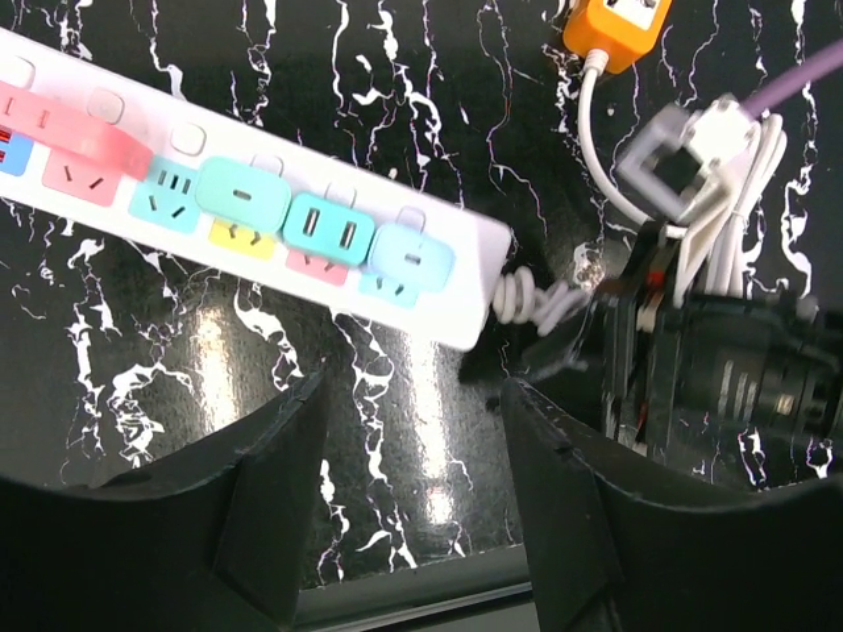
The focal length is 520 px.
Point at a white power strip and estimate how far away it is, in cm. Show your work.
Position in the image: (428, 246)
Opposite edges: (208, 265), (260, 131)
Span in pixels = sqrt((260 - 208)^2 + (265 - 131)^2) = 144 px
True span ≈ 7.5 cm
Distance = focal length * true span / span in pixels = 520 * 7.5 / 144 = 27.1 cm
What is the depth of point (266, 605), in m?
0.09
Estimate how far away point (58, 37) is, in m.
0.28
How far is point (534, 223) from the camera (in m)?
0.34
